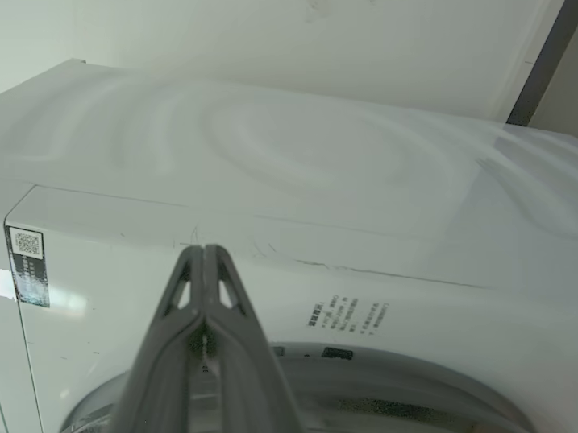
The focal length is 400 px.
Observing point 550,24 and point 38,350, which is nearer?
point 38,350

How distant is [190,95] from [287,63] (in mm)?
272

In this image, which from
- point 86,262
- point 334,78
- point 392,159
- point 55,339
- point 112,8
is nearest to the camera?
point 86,262

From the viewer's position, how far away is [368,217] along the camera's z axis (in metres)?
0.331

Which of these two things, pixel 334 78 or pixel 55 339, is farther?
pixel 334 78

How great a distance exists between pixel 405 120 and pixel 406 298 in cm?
41.1

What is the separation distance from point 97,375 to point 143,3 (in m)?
0.618

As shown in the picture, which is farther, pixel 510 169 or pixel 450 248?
pixel 510 169

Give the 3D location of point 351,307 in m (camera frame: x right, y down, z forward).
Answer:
(0.039, 0.059, 0.274)

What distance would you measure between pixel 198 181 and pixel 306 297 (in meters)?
0.130

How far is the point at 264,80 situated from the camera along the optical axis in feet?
2.458

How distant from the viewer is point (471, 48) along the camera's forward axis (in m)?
0.781

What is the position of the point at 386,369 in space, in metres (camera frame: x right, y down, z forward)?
(0.065, 0.105, 0.290)

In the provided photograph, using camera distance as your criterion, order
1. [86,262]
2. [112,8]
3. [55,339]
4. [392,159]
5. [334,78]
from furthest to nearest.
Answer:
[334,78] → [112,8] → [392,159] → [55,339] → [86,262]

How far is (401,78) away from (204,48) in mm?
362

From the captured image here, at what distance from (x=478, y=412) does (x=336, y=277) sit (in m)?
0.129

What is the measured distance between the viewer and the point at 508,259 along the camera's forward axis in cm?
32.4

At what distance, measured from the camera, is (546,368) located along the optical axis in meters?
0.326

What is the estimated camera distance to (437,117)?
26.92 inches

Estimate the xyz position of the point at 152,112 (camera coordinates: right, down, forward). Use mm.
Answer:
(-157, -123, 444)

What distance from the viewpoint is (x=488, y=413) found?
0.937ft

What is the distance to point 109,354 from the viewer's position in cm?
28.9

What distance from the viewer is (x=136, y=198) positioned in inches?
10.88
